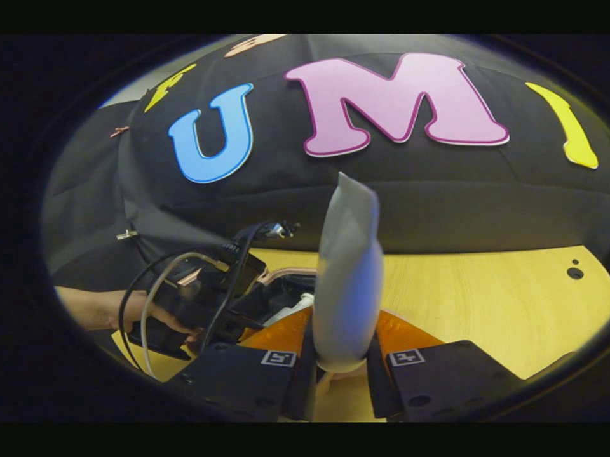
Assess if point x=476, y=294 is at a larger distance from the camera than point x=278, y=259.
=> no
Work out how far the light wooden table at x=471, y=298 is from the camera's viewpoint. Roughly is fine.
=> 218 millimeters
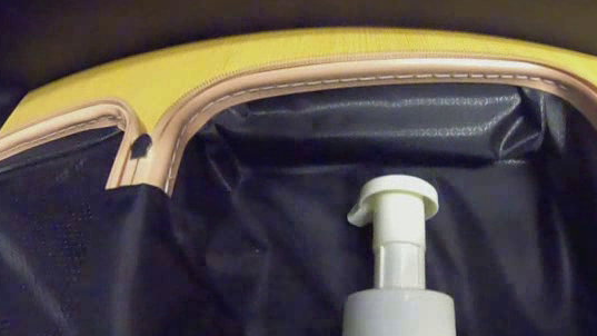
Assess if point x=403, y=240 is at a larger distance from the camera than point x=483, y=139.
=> no
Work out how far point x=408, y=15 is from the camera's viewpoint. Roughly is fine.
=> 303 millimeters
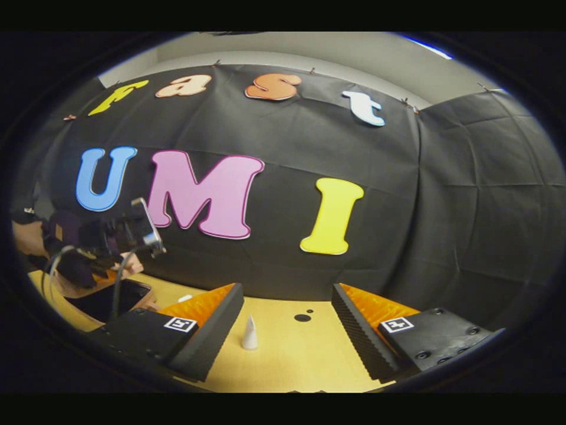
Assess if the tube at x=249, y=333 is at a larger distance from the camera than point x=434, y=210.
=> no
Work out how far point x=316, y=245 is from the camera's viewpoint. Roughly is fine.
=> 551 millimeters
